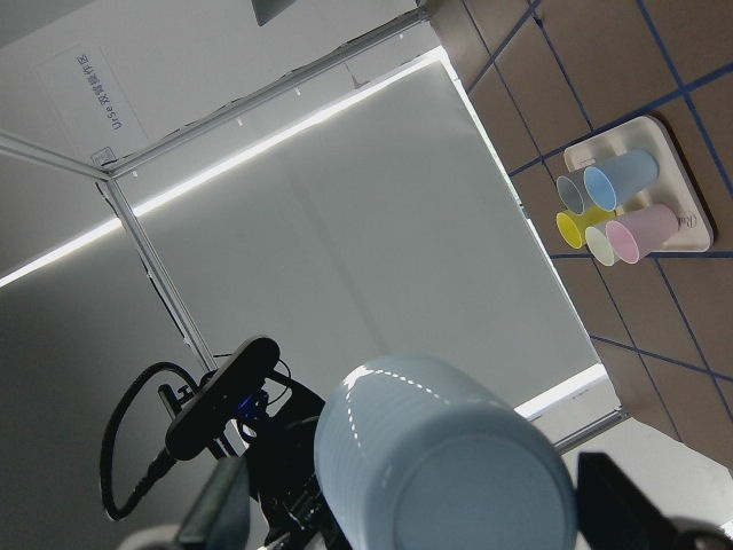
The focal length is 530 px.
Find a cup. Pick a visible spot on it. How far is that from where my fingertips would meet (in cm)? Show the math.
Where the fingertips would meet: pixel (408, 466), depth ≈ 16.0 cm
Cup: pixel (616, 178), depth ≈ 79.1 cm
Ahead = object depth - fingertip depth = 79.1 - 16.0 = 63.1 cm
Right of the fingertips ≈ 35.6 cm
Down from the fingertips ≈ -20.2 cm
Total distance = √(ahead² + right² + down²) = √(63.1² + 35.6² + (-20.2)²) = 75.2 cm
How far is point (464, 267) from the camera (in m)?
2.55
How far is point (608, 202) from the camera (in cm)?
81.7
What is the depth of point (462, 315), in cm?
257.5
